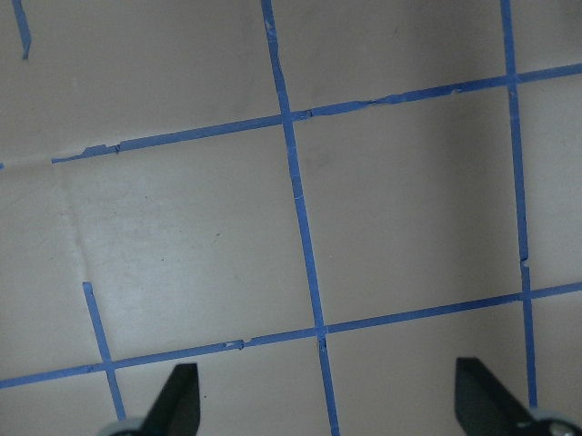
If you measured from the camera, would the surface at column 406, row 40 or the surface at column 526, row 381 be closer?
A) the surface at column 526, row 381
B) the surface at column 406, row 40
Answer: B) the surface at column 406, row 40
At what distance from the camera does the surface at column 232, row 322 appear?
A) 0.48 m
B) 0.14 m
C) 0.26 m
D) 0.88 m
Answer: A) 0.48 m
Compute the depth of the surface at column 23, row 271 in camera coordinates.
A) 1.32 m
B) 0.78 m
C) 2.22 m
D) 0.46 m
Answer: D) 0.46 m
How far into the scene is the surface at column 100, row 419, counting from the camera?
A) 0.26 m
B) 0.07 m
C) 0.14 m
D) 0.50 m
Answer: D) 0.50 m
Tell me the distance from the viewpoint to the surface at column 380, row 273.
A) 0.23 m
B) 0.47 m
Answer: B) 0.47 m
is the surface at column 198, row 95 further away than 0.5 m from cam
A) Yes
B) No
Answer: B) No
